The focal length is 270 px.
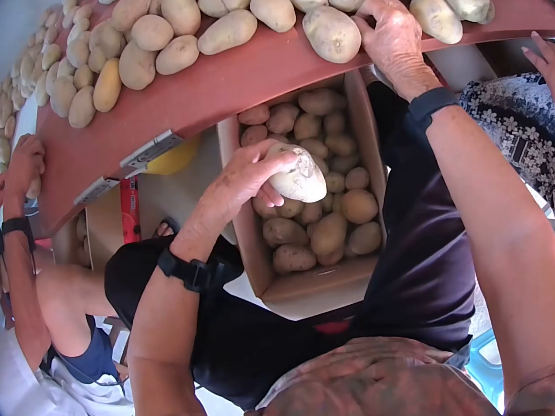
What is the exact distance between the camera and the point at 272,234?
1.716ft

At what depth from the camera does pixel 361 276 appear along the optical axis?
470 millimetres

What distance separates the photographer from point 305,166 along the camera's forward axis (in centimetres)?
32.3

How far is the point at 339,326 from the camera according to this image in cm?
40.2

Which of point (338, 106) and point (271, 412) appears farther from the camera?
point (338, 106)

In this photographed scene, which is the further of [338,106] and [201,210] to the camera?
[338,106]

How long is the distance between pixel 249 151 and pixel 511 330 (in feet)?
1.043

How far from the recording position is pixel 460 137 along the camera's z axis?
0.199m

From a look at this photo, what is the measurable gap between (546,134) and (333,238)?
417 mm

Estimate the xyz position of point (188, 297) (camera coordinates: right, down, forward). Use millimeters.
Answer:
(-106, 98, 281)

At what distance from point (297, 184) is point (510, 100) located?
362 millimetres

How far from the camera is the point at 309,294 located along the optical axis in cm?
47.1

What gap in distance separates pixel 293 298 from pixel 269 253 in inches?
5.13

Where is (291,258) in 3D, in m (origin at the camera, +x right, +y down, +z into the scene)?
(0.026, 0.101, 0.536)

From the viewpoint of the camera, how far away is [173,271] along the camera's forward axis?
268 millimetres

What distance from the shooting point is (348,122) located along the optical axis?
56.5 cm

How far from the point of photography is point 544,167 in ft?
0.863

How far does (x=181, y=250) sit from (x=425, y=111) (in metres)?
0.293

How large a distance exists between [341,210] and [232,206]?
0.287m

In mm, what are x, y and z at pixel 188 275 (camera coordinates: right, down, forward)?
(-101, 72, 278)
